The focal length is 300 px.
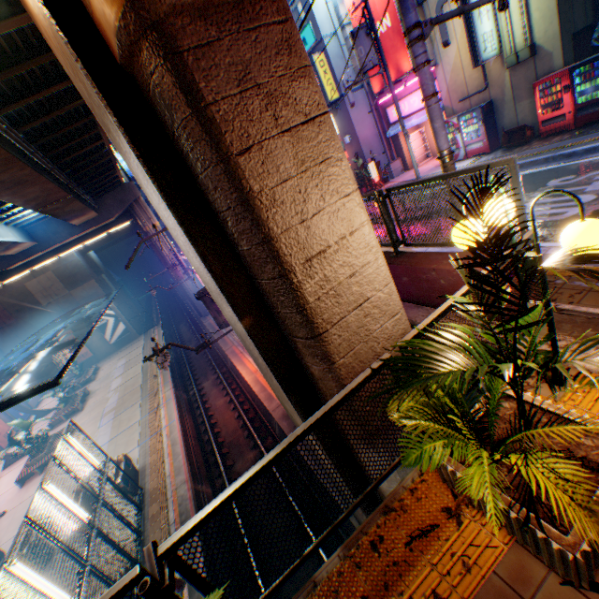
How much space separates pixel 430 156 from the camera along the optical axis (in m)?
20.1

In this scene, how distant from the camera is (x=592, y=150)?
29.6 feet

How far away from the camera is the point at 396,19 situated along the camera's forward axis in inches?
577

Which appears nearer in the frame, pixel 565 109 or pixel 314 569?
pixel 314 569

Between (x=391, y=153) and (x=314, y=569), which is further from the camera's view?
(x=391, y=153)

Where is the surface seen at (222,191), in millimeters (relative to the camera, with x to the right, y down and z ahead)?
(-717, -1004, 2781)

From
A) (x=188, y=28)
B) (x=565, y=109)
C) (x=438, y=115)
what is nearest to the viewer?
(x=188, y=28)

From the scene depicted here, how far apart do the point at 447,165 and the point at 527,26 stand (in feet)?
39.4

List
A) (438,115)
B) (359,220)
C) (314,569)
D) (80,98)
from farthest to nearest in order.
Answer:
1. (80,98)
2. (314,569)
3. (438,115)
4. (359,220)

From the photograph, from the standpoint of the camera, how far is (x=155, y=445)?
661 inches

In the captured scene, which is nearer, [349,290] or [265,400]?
[349,290]

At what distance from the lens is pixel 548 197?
786 centimetres

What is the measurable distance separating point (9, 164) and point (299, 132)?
522 inches

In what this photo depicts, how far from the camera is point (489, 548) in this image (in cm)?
231

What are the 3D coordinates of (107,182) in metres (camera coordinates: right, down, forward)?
(-16.52, -10.09, 25.72)

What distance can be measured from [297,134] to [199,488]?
15422mm

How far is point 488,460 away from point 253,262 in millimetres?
2564

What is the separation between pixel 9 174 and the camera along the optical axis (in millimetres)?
11344

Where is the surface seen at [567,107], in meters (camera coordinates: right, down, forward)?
(9.86, -7.07, 11.01)

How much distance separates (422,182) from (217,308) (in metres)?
8.20

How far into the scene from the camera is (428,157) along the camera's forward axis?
2033 centimetres

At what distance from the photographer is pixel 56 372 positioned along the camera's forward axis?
121 ft

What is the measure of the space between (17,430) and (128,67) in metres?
38.7
